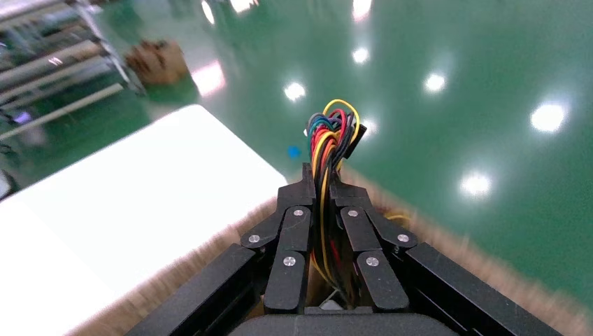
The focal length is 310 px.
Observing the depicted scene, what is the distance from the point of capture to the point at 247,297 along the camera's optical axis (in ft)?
0.308

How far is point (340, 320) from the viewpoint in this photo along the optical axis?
0.213 ft

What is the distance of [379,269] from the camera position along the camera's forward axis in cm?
8.4

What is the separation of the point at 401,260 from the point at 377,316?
0.114 ft

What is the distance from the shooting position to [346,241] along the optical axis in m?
0.104

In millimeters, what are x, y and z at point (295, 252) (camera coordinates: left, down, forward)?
(1, 24, 92)

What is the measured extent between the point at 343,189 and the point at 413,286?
0.172 ft

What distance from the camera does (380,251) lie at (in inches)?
3.62

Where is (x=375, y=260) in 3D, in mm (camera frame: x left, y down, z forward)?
(-22, 26, 88)

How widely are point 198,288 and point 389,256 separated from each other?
60 mm

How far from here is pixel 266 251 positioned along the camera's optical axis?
0.325ft

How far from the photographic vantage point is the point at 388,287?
78 millimetres

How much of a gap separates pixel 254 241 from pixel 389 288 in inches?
1.73

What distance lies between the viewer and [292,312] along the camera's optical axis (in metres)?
0.073

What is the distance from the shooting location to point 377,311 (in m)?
0.074

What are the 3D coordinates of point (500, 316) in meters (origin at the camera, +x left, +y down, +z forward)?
(-0.048, 0.034, 0.071)
